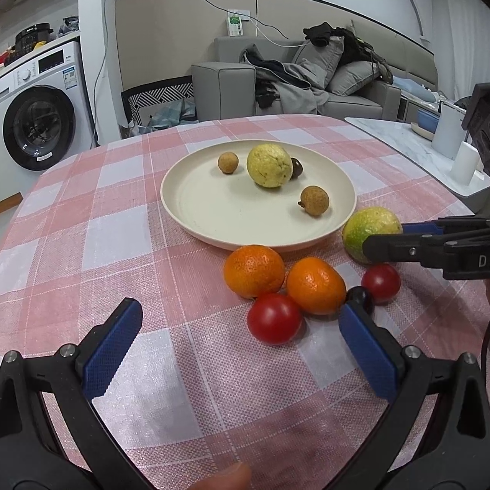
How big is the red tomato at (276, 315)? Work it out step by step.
Physical span ≈ 3.1 cm
Edge pixels: (259, 341), (290, 297)
Apparent span = √((290 - 259)² + (341 - 297)²) = 54 px
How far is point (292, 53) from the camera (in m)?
1.334
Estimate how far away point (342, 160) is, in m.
0.320
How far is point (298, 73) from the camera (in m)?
1.078
